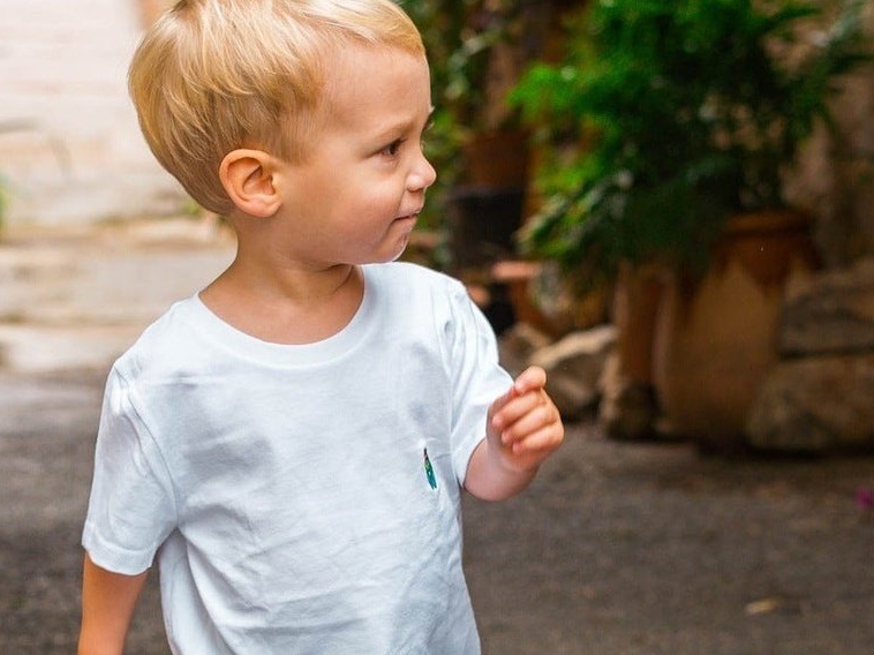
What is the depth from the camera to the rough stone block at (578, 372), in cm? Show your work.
Opposite edges: (535, 366), (612, 325)
True size parallel to the image plane ≈ 28.8 cm
Apparent size = √((612 - 535)² + (366 - 325)²) = 87 px
Focal length ≈ 1850 px
Depth = focal length × true size / apparent size = 1850 × 28.8 / 87 = 612.4 cm
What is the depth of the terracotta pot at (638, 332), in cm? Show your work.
Opposite edges: (644, 265), (630, 381)
True size parallel to the image plane ≈ 36.7 cm
Apparent size = √((644 - 630)² + (381 - 265)²) = 117 px
Depth = focal length × true size / apparent size = 1850 × 36.7 / 117 = 580.3 cm
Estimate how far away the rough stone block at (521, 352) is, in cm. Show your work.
Opposite edges: (503, 367), (539, 331)
True size parallel to the image plane ≈ 19.3 cm
Apparent size = √((539 - 503)² + (367 - 331)²) = 51 px
Depth = focal length × true size / apparent size = 1850 × 19.3 / 51 = 700.1 cm
